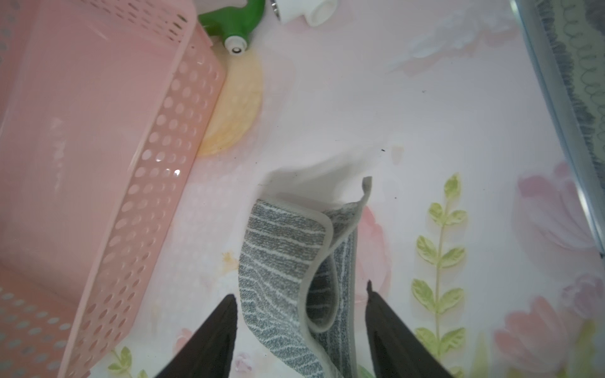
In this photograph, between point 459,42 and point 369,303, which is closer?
point 369,303

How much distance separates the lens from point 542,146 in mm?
229

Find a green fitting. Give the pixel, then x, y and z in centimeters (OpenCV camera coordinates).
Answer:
(235, 22), at (-6.8, -16.2, 22.4)

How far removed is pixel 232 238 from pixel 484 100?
1.037ft

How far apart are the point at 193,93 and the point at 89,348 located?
0.24 meters

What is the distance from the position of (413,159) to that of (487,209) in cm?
9.5

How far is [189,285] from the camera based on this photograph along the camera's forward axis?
25.1 centimetres

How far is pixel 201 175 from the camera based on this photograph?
9.80 inches

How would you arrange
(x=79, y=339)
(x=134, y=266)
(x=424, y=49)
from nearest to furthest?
(x=79, y=339)
(x=134, y=266)
(x=424, y=49)

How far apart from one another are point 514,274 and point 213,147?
360 millimetres

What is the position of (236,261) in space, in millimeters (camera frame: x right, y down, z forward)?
(-74, 81, 247)

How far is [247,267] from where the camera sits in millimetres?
220

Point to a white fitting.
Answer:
(304, 10)

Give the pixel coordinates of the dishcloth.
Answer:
(281,268)

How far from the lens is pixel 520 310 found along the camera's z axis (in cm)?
23.0

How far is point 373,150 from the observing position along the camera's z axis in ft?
0.78

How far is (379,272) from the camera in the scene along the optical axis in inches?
9.37

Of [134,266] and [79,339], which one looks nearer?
[79,339]

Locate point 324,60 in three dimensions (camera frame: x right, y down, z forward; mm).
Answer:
(29, -133, 241)

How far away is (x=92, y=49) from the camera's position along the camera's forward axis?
256 mm
